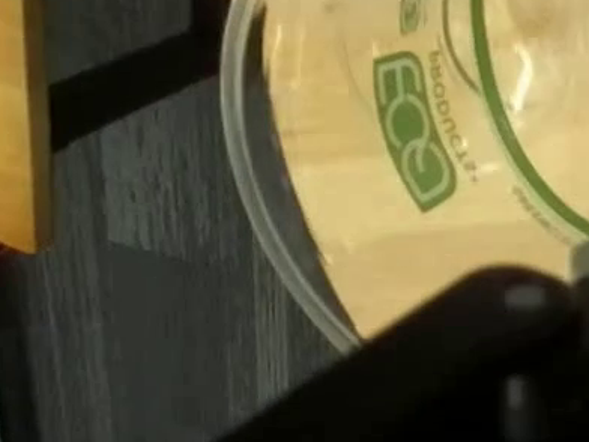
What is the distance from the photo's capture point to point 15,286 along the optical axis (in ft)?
7.232

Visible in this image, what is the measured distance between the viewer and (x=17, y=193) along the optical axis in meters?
0.956

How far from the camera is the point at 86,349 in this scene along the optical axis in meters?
2.170

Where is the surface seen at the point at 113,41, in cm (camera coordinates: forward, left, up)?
(184.8, 27.7, 28.6)

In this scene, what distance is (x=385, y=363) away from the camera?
0.108 meters

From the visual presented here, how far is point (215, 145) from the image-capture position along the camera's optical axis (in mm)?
1819

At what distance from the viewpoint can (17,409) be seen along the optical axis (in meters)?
2.297

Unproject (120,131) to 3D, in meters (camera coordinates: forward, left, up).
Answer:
(1.917, 0.274, 0.149)

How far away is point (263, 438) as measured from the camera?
0.328ft

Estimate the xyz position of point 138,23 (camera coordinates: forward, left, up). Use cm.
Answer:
(180.1, 23.3, 30.8)

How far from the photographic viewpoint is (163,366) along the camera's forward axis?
6.831ft

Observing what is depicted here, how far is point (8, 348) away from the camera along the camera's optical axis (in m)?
2.234
